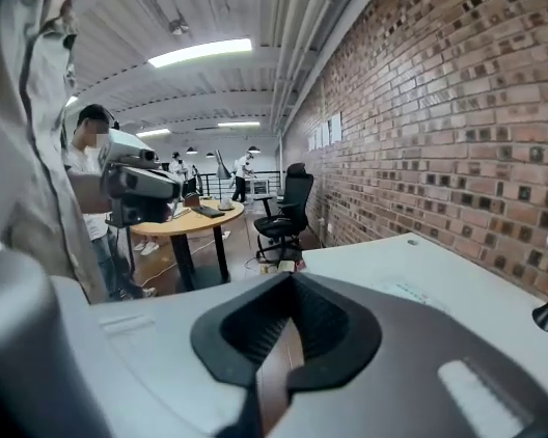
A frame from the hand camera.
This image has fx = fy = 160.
Operator: At what distance from the camera does the point at (x=302, y=124) appear? Reply in plain English.
Robot: The depth of the point at (x=302, y=124) is 2.52m.
Operator: is the pack at (x=414, y=292) further away than 0.2m from cam
Robot: Yes
Operator: The point at (x=385, y=96) and the point at (x=378, y=271): which of them is farther from the lens? Reply in plain English.
Robot: Of the point at (x=385, y=96) and the point at (x=378, y=271), the more remote from the camera is the point at (x=385, y=96).
Operator: Please tell me the depth of the point at (x=308, y=113) as seen from the camera. Reply in plain English.
Robot: The camera sees the point at (x=308, y=113) at a depth of 2.10m.
Operator: Checking: how far is the point at (x=309, y=61) from my camera right now? Reply in plain English.
Robot: The photo places the point at (x=309, y=61) at a depth of 1.51m.
Operator: What's the distance to the point at (x=210, y=99) from the camera position? Reply in plain English.
Robot: The depth of the point at (x=210, y=99) is 2.96m.
Operator: The point at (x=385, y=96) to the pack at (x=414, y=292), how far? Reply in plain English.
Robot: In the real scene, the point at (x=385, y=96) and the pack at (x=414, y=292) are separated by 1.01m, point to point.
